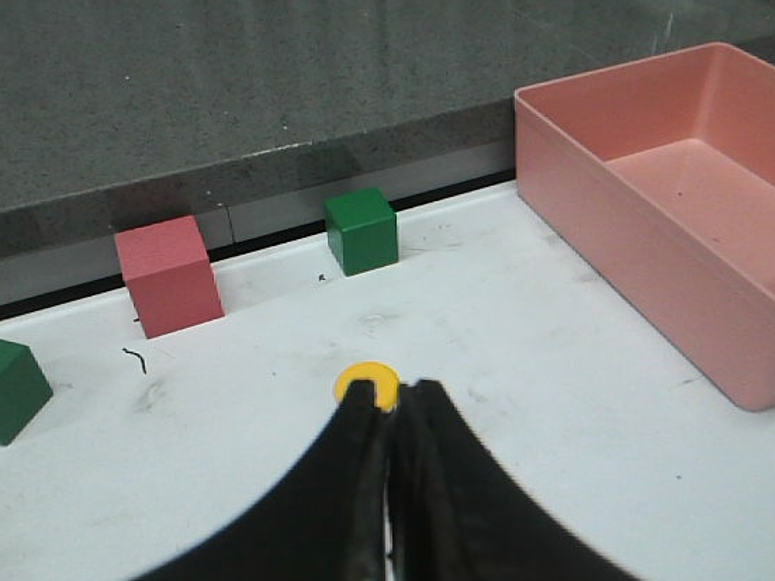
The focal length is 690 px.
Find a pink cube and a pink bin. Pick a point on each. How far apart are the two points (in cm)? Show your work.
Pink cube: pixel (168, 275), depth: about 49.6 cm
Pink bin: pixel (689, 169), depth: about 68.1 cm
Offset across the image: about 46.2 cm
Depth offset = 68.1 - 49.6 = 18.5 cm
Total distance = sqrt(offset across the image^2 + depth offset^2) = sqrt(46.2^2 + 18.5^2) = 49.8 cm
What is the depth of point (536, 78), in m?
0.64
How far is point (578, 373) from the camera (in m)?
0.49
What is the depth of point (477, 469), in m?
0.09
